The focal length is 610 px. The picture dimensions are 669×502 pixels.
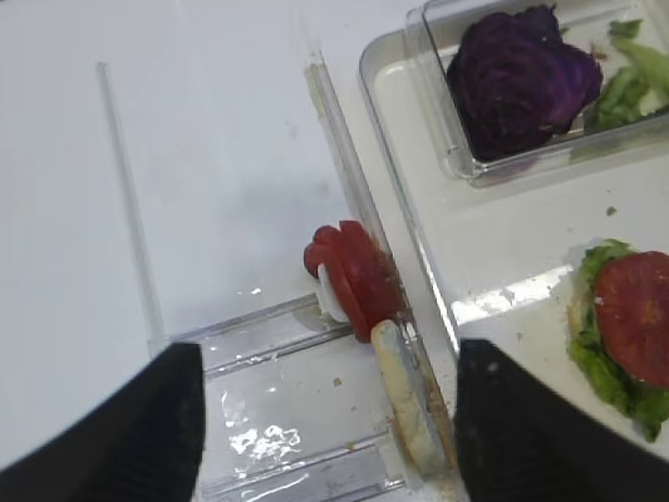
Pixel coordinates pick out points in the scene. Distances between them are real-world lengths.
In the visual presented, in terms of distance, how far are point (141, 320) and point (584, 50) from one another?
0.386 m

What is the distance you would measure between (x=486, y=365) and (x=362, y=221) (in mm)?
350

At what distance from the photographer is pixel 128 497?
0.256 feet

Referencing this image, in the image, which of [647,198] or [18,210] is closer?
[647,198]

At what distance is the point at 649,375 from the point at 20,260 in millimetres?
437

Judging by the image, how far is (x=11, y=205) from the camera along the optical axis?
1.568 feet

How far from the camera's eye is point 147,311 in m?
0.444

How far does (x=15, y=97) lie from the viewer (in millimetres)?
507

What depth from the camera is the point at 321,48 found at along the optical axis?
49.6 cm

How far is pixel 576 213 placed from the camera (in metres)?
0.436

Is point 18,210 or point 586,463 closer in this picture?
point 586,463

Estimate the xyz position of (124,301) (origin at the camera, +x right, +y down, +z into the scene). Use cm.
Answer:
(-15.3, 3.7, 44.7)

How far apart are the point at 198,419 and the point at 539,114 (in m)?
0.373

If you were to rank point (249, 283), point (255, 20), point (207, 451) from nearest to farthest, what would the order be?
point (207, 451) < point (249, 283) < point (255, 20)

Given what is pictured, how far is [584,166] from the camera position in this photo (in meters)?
0.446

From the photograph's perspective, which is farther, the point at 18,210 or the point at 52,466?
the point at 18,210

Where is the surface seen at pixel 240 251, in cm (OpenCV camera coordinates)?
(-6.9, 0.0, 45.2)

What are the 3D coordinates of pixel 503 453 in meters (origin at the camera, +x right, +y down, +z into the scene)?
(0.025, 0.030, 0.093)

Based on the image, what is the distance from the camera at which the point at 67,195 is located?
477mm

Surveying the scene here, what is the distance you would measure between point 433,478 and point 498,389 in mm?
327

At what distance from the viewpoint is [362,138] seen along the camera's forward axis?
0.469 metres

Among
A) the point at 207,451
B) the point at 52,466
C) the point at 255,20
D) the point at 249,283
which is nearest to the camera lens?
the point at 52,466

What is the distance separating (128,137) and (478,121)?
0.889 feet
